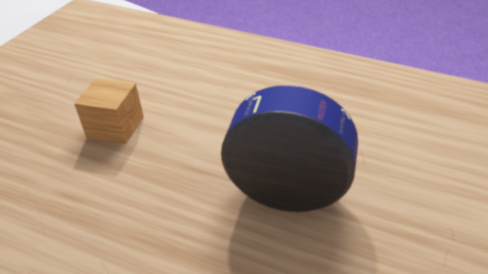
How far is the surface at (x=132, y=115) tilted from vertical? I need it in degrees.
0
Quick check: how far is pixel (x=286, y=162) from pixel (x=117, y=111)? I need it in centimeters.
14.6
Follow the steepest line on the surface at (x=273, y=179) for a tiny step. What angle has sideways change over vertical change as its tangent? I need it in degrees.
0
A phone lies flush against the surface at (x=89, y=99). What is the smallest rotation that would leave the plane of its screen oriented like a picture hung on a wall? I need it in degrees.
90
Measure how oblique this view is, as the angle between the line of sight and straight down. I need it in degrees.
49
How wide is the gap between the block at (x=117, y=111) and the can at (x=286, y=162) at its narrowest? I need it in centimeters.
9.5
